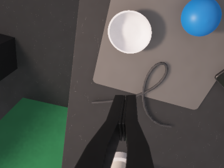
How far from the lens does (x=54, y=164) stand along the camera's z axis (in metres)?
1.253

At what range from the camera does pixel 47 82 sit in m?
1.553

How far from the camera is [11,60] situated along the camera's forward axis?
139.4 centimetres

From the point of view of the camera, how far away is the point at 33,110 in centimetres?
159.8

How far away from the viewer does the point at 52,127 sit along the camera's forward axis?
58.44 inches

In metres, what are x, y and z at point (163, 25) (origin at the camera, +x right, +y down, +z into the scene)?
(0.105, -0.118, 0.305)

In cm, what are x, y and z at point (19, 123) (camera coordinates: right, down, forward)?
(-71.4, 30.4, 147.2)

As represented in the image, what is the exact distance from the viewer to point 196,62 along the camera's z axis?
336mm

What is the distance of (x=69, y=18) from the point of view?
3.914 feet

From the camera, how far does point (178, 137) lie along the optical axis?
1.577ft

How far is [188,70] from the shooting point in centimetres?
35.1

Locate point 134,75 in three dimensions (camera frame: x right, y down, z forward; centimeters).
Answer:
(5.7, -2.2, 38.1)
